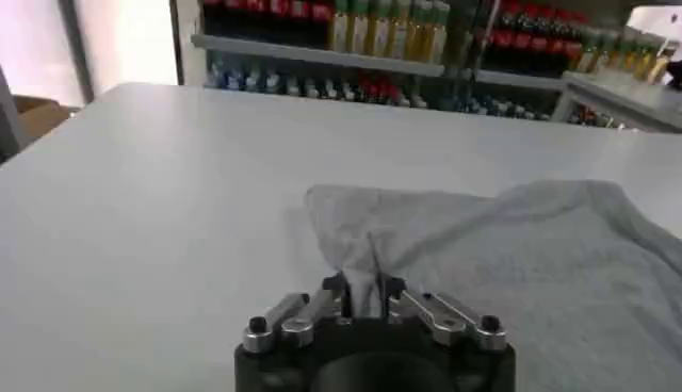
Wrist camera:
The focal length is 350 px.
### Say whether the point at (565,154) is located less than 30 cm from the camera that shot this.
no

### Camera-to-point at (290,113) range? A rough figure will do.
around 48 cm

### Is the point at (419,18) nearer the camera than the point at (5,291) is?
no

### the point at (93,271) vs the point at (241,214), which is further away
the point at (241,214)

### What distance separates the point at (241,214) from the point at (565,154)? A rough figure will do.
around 47 cm

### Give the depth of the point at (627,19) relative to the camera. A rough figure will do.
around 166 cm

